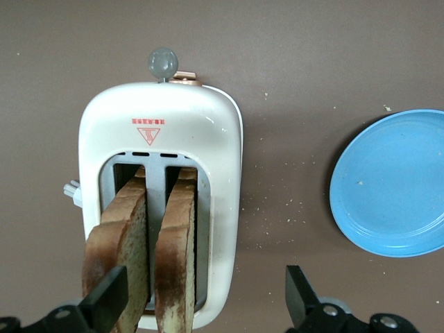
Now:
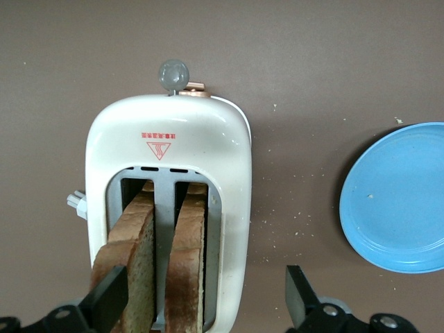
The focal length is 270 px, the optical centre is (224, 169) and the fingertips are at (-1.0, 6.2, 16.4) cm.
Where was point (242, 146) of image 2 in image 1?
[230, 132]
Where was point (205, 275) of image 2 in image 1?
[196, 257]
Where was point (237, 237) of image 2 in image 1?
[226, 219]
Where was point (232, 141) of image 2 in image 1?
[219, 127]
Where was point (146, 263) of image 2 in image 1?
[138, 244]
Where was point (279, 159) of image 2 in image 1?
[270, 147]
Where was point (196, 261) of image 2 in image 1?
[184, 239]
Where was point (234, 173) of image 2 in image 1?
[222, 157]
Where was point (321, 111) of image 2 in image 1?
[311, 99]
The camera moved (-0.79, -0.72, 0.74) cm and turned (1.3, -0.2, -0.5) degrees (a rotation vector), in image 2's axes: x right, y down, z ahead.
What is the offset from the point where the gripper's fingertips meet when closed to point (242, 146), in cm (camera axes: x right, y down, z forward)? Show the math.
In image 1: (230, 132)
Lens distortion: small, but the shift is too small to rely on once the turn is undone
Estimated depth ~ 19.8 cm
Right of the camera = (x - centre x) * depth / focal length = (242 - 224) * 19.8 / 270 = 1.3 cm
Down from the camera = (y - centre y) * depth / focal length = (146 - 169) * 19.8 / 270 = -1.7 cm
From the fingertips = (right, down, depth) - fingertips = (1.3, -1.7, 19.8) - (-1.0, 6.2, 16.4) = (2.3, -7.9, 3.4) cm
Between the fingers? no
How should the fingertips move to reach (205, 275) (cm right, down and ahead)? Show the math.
In image 1: (196, 257)
Lens distortion: small, but the shift is too small to rely on once the turn is undone
Estimated depth ~ 22.1 cm
Right of the camera = (x - centre x) * depth / focal length = (205 - 224) * 22.1 / 270 = -1.6 cm
Down from the camera = (y - centre y) * depth / focal length = (275 - 169) * 22.1 / 270 = 8.7 cm
From the fingertips = (right, down, depth) - fingertips = (-1.6, 8.7, 22.1) - (-1.0, 6.2, 16.4) = (-0.6, 2.5, 5.7) cm
Between the fingers? no
